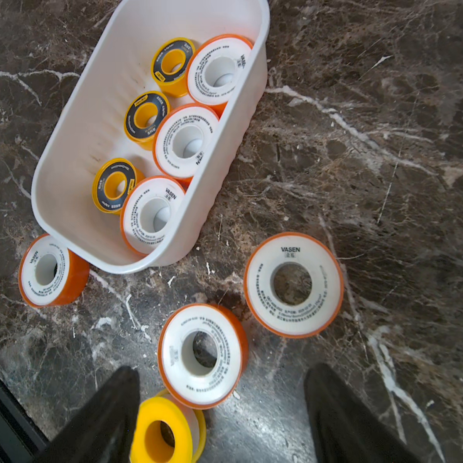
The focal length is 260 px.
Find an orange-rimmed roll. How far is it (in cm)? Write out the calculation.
Pixel: (54, 272)
Opposite edges: (22, 257), (77, 297)
Size in pixels = √((77 − 22)² + (297 − 257)²) = 68 px
Physical size ≈ 7.6 cm
Distance = focal length × physical size / size in pixels = 260 × 7.6 / 68 = 29.1 cm
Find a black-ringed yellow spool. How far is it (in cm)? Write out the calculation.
Pixel: (170, 63)
Opposite edges: (166, 94), (176, 38)
Size in pixels = √((176 − 166)² + (94 − 38)²) = 57 px
Physical size ≈ 5.9 cm
Distance = focal length × physical size / size in pixels = 260 × 5.9 / 57 = 26.9 cm
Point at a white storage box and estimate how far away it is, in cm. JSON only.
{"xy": [88, 140], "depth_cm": 27.0}
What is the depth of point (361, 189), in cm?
21.3
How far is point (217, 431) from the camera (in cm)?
21.0
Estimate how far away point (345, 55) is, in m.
0.240
